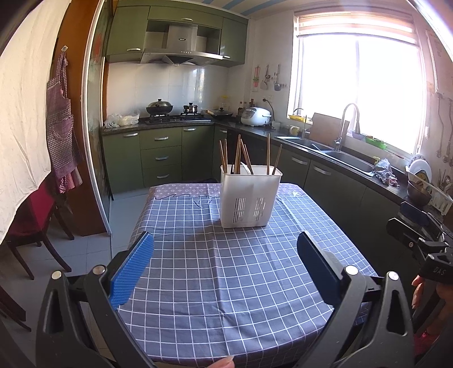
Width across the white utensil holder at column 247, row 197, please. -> 13.8 centimeters
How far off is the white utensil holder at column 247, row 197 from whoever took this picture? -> 41.3 centimeters
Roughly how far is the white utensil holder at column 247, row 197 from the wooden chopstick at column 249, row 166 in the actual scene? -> 7.7 centimeters
